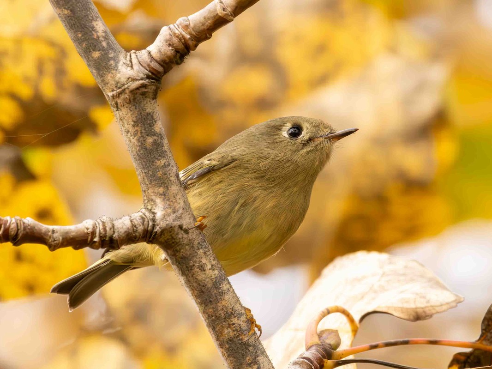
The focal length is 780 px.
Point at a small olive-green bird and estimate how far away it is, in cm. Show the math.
Position in the image: (235, 199)
Opposite edges: (69, 307), (355, 130)
Apparent size = √((355 - 69)² + (307 - 130)²) = 336 px
Actual size ≈ 9.7 cm
Distance from the camera = focal length × actual size / apparent size = 780 × 9.7 / 336 = 22.5 cm
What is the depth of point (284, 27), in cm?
27.4
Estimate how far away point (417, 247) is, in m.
0.29
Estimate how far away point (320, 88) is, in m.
0.28
